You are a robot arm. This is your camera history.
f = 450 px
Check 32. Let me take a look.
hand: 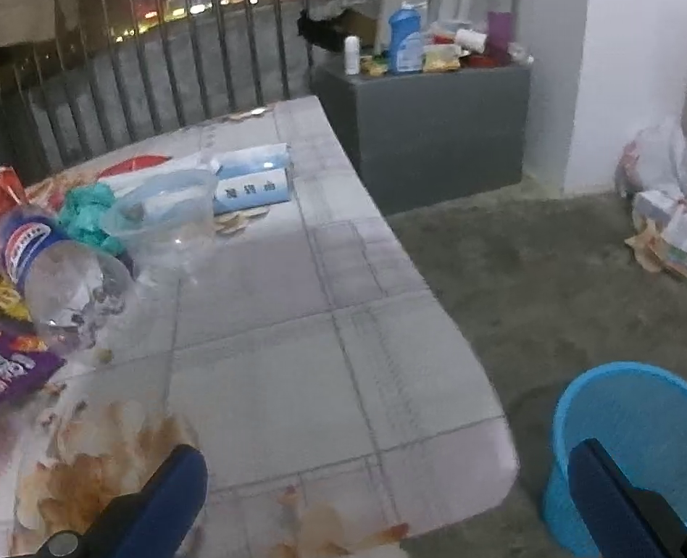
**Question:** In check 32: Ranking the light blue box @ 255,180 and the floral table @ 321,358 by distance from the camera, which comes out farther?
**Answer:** The light blue box.

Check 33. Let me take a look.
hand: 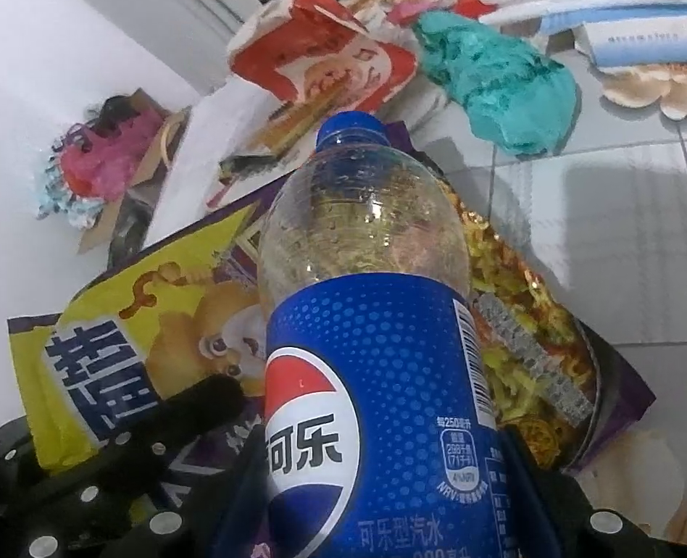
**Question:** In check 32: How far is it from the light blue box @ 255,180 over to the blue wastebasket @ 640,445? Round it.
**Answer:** 0.64 m.

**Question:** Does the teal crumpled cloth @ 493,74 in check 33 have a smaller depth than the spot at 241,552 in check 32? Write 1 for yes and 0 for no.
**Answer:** 0

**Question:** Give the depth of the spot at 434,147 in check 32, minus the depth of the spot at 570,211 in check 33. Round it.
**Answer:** 0.97 m.

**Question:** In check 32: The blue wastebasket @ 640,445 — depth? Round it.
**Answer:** 0.54 m.

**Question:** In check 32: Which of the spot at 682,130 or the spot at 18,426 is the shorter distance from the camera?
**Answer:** The spot at 18,426.

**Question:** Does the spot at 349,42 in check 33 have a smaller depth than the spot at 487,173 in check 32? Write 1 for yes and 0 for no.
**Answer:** 1

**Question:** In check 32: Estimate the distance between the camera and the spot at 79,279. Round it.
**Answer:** 0.26 m.

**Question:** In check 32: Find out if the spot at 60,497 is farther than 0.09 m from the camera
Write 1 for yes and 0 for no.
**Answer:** 1

